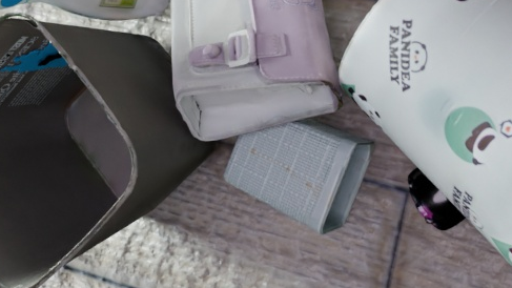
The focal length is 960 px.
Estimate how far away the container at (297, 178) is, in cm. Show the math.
Edge pixels: (234, 145), (357, 193)
True size ≈ 12.6 cm
Size in the image = sqrt((357 - 234)^2 + (193 - 145)^2) = 132 px
Depth = focal length * true size / size in the image = 960 * 12.6 / 132 = 91.6 cm
